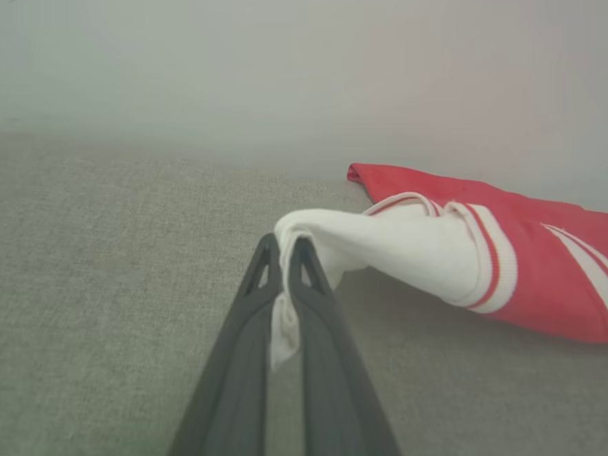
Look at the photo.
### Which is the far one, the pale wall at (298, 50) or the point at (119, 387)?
pale wall at (298, 50)

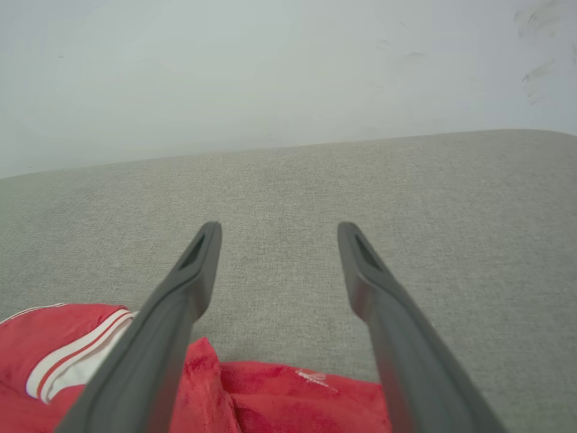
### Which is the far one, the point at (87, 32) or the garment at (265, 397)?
point at (87, 32)

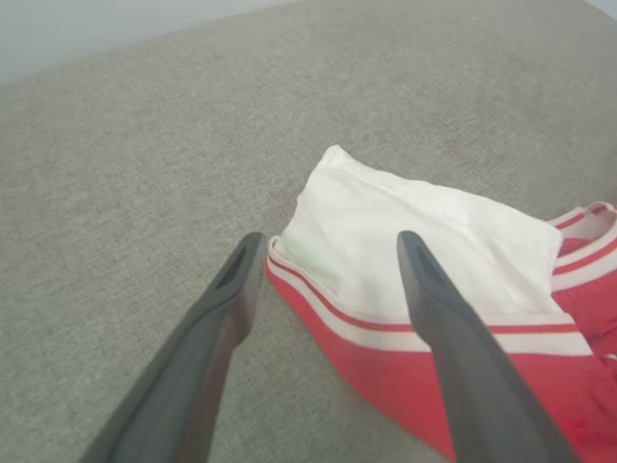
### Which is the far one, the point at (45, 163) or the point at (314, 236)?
point at (45, 163)

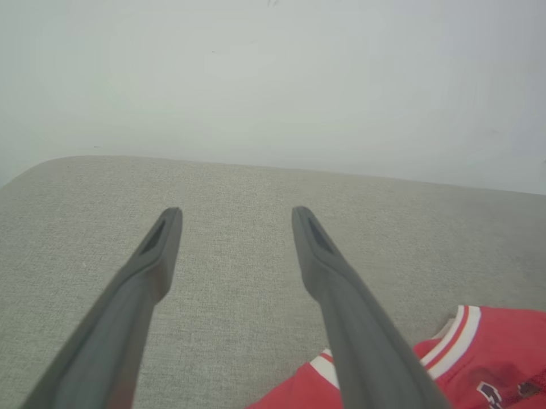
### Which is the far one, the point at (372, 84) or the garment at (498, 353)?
point at (372, 84)

